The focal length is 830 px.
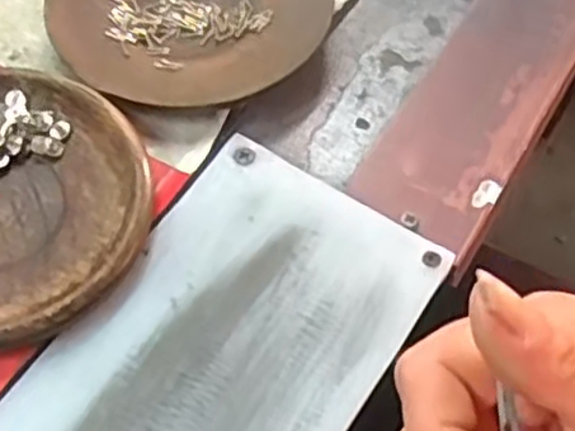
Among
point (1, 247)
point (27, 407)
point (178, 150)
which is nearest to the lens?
point (27, 407)

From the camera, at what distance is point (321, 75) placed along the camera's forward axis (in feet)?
1.145

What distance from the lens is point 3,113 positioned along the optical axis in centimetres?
31.1

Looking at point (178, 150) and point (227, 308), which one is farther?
point (178, 150)

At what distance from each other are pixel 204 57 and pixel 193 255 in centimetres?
9.3

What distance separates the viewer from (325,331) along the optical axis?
0.278 meters

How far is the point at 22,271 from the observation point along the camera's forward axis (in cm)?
28.3

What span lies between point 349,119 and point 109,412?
0.149 meters

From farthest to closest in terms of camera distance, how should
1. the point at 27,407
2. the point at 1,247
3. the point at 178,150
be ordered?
the point at 178,150
the point at 1,247
the point at 27,407

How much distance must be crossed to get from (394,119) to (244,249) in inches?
3.43

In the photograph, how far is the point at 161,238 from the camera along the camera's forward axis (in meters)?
0.293

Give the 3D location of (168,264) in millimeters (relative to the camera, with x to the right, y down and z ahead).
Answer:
(-42, 17, 288)

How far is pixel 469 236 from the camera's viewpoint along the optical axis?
30.7 centimetres

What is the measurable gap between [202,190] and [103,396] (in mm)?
85

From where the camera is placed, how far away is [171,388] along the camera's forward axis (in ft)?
0.869

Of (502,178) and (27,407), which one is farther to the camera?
(502,178)

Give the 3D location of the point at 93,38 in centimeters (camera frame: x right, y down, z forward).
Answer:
(-8.0, -7.3, 33.8)

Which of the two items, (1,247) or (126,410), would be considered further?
(1,247)

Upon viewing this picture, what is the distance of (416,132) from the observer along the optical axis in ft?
1.091

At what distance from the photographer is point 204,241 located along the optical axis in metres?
0.294

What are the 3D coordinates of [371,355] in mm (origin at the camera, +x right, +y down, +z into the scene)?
(27, 45, 273)

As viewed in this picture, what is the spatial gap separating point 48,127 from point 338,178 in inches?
4.42

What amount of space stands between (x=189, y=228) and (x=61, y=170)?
5.4cm
